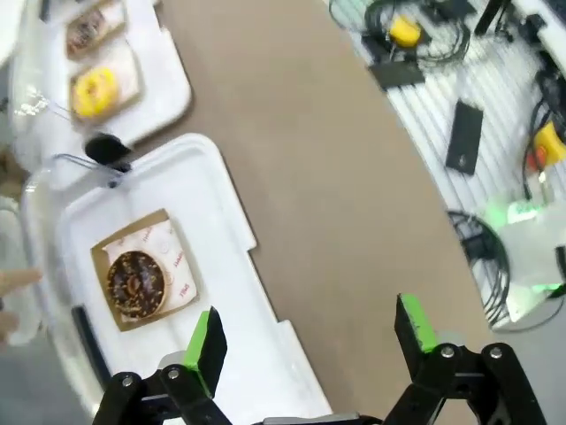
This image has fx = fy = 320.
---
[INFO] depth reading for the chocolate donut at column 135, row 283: 15.6 inches
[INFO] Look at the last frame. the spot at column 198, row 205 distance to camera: 16.6 inches
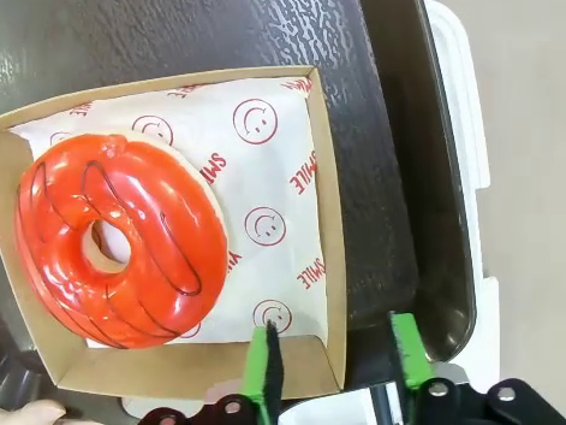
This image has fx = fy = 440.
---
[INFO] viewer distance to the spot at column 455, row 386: 3.9 inches
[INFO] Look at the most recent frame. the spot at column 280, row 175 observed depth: 6.4 inches
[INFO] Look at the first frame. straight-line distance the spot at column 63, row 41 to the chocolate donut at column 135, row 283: 21.2 inches
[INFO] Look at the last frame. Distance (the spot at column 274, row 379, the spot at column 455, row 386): 2.1 inches
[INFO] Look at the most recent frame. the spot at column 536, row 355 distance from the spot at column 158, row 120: 20.5 inches
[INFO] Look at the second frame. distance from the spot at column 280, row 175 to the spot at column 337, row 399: 15.6 inches
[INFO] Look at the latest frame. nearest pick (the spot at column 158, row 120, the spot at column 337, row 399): the spot at column 158, row 120
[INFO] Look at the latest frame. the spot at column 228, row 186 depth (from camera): 6.3 inches
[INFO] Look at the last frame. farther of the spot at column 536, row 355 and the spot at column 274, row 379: the spot at column 536, row 355
